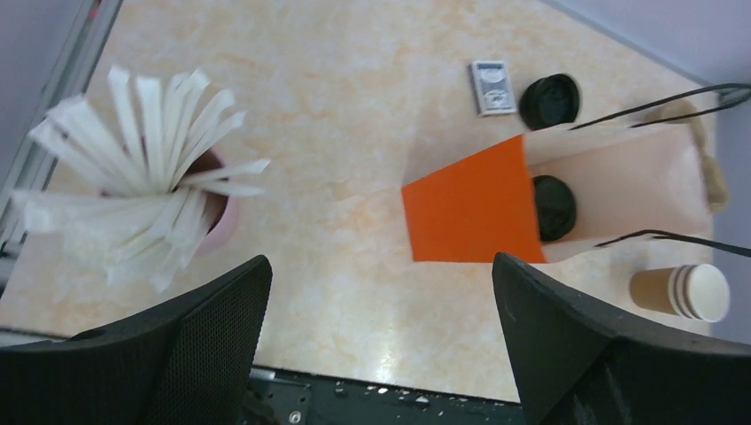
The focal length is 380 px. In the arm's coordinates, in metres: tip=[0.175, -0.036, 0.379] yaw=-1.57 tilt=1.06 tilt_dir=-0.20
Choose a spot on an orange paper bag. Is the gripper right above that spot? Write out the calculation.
Orange paper bag: at (469, 208)
Where the gripper would land: (286, 269)
Error right in the image ≈ 0.167 m
Error up in the image ≈ 0.062 m
Image right, in the arm's axes = (cos(yaw), sin(yaw)) = (cos(-1.57), sin(-1.57)) = (0.001, -1.000)
Image up, in the arm's axes = (-sin(yaw), cos(yaw)) = (1.000, 0.001)
Move = error right × image right + error up × image up = 0.167 × (0.001, -1.000) + 0.062 × (1.000, 0.001) = (0.062, -0.167) m
New position = tip + move = (0.175, -0.036) + (0.062, -0.167) = (0.237, -0.203) m
Length of the move = √(0.062² + (-0.167)²) = 0.178 m
Lined up (within 0.02 m)? 0.178 ≥ 0.02, so no
